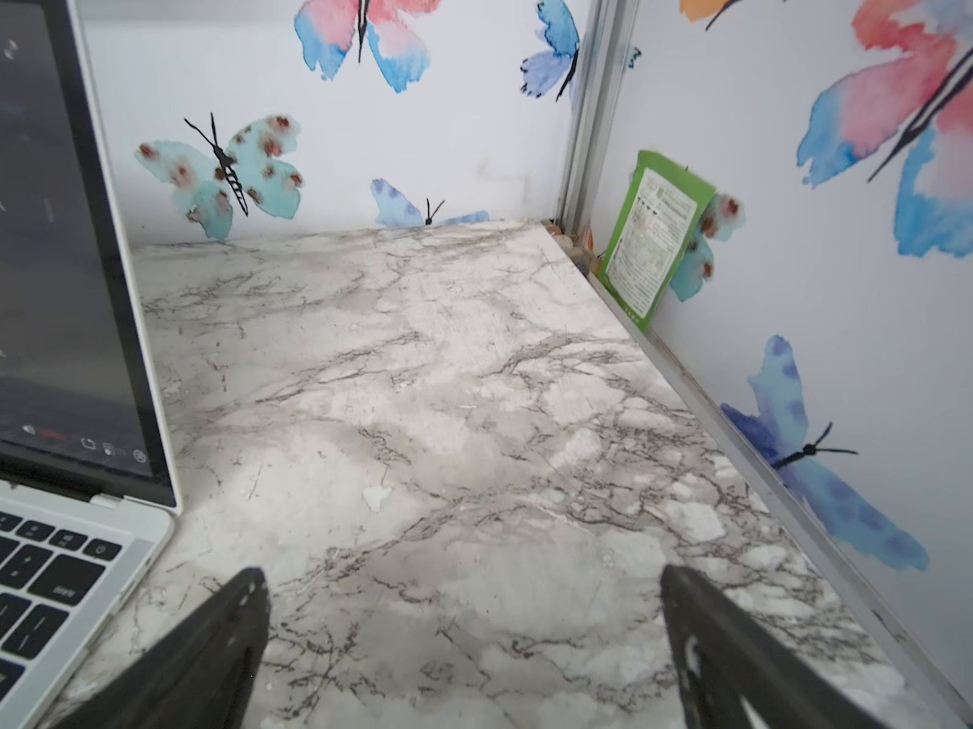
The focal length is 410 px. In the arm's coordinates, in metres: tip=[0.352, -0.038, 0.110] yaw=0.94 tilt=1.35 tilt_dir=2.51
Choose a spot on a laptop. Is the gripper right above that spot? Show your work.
Laptop: at (25, 502)
Where the gripper would land: (448, 717)
Gap right in the image ~ -0.219 m
Gap up in the image ~ 0.074 m
Image right, in the arm's axes = (cos(yaw), sin(yaw)) = (cos(0.94), sin(0.94)) = (0.590, 0.808)
Image up, in the arm's axes = (-sin(yaw), cos(yaw)) = (-0.808, 0.590)
Move = gap right * image right + gap up * image up = -0.219 * (0.590, 0.808) + 0.074 * (-0.808, 0.590) = (-0.189, -0.133) m
Goal = tip + move = (0.352, -0.038) + (-0.189, -0.133) = (0.163, -0.171) m
Length of the move = sqrt((-0.189)**2 + (-0.133)**2) = 0.231 m
Lined up (within 0.02 m)? 0.231 >= 0.02, so no
